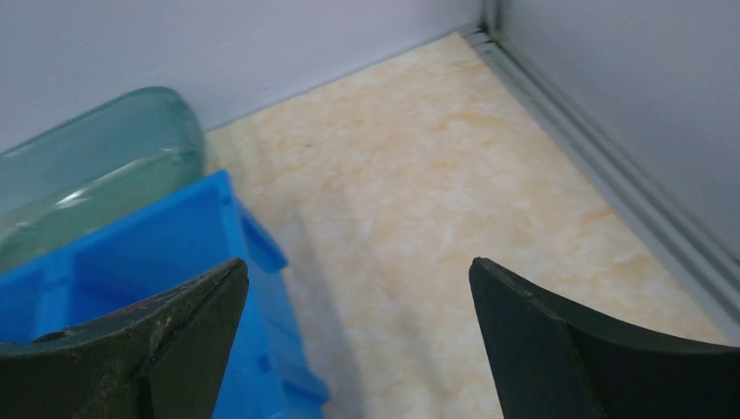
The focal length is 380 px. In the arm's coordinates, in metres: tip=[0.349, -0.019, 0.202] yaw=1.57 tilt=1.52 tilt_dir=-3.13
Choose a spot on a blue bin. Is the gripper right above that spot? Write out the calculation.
Blue bin: at (196, 229)
Where the gripper would land: (421, 379)
Error right in the image ~ -0.180 m
Error up in the image ~ 0.117 m
Image right, in the arm's axes = (cos(yaw), sin(yaw)) = (cos(1.57), sin(1.57)) = (0.001, 1.000)
Image up, in the arm's axes = (-sin(yaw), cos(yaw)) = (-1.000, 0.001)
Move = error right * image right + error up * image up = -0.180 * (0.001, 1.000) + 0.117 * (-1.000, 0.001) = (-0.117, -0.180) m
Goal = tip + move = (0.349, -0.019) + (-0.117, -0.180) = (0.232, -0.199) m
Length of the move = sqrt((-0.117)**2 + (-0.180)**2) = 0.215 m
Lined up (within 0.02 m)? 0.215 >= 0.02, so no
